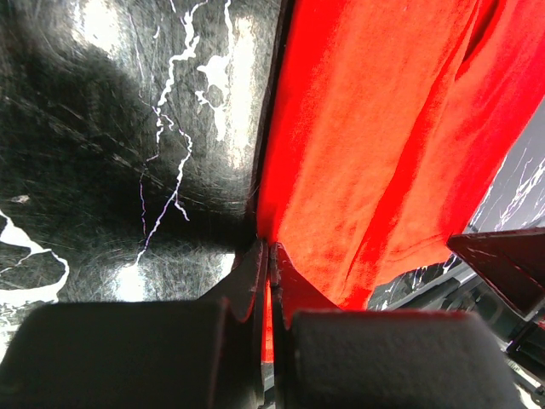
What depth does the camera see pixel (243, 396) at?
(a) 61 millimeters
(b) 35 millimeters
a
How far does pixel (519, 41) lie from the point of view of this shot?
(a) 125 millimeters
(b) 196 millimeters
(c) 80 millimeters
b
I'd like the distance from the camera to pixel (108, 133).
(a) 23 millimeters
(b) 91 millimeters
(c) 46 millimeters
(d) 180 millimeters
b
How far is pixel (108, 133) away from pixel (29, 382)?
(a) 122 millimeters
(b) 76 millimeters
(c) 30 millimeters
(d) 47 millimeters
b
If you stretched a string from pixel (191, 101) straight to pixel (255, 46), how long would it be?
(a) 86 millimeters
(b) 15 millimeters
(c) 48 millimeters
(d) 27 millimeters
d
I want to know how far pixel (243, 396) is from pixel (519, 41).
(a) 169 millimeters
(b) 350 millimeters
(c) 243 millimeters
c
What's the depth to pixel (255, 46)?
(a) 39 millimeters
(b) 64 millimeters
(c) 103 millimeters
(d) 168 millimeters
c
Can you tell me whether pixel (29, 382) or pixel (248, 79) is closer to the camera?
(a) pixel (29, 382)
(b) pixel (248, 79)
a
